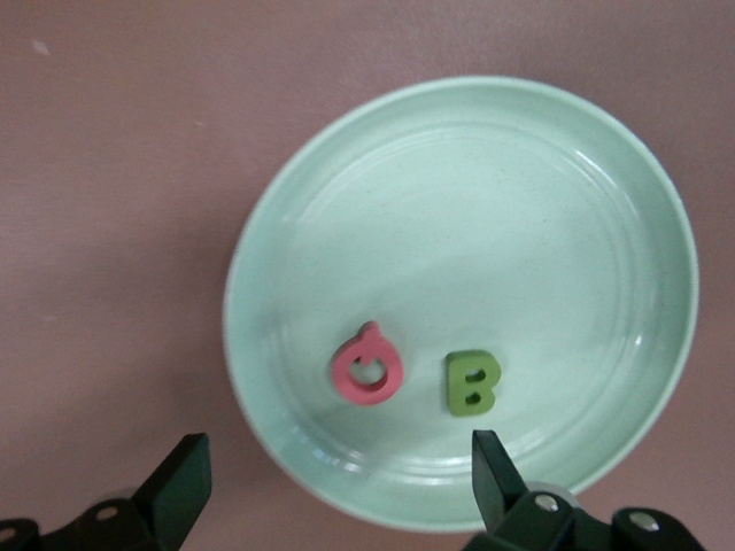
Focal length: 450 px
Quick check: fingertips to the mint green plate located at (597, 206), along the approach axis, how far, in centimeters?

3.9 cm

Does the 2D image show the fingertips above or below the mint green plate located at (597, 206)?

below

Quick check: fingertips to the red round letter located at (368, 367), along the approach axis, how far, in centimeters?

4.5 cm

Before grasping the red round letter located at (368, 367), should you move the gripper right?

yes

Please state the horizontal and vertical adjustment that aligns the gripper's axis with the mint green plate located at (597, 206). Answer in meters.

0.111 m right; 0.087 m up

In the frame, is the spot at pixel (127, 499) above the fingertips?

no

